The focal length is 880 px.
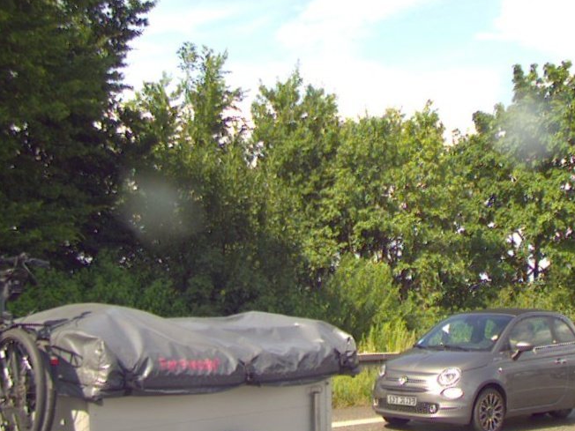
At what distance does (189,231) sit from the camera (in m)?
17.0

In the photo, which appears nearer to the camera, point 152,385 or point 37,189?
point 152,385

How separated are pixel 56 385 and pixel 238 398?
4.36 ft

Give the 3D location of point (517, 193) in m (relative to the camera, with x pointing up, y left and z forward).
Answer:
(0.61, -7.04, 27.40)

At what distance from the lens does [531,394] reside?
1081 centimetres

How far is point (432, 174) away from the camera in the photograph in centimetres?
2372

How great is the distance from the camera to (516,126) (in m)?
29.6

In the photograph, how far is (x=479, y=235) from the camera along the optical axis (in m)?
26.3

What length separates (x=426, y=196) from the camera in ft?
79.3

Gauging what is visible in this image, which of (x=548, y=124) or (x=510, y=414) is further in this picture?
(x=548, y=124)

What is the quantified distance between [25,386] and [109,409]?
515mm

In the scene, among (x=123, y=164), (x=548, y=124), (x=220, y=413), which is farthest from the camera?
(x=548, y=124)

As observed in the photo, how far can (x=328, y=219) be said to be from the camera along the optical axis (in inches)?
1010

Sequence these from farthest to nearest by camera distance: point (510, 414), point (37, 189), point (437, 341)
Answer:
point (37, 189) → point (437, 341) → point (510, 414)

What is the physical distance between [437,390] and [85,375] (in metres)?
6.38

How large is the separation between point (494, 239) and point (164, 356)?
23.1 m

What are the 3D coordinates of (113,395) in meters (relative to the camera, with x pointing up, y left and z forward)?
(-1.01, 1.01, 4.99)

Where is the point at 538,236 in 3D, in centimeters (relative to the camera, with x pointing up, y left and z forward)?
(-72, -837, 2966)

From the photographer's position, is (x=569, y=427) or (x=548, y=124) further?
(x=548, y=124)

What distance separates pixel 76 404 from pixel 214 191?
41.0ft

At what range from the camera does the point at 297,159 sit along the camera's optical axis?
86.3 ft

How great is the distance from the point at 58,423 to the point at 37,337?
551mm

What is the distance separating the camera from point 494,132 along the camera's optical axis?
99.2 feet
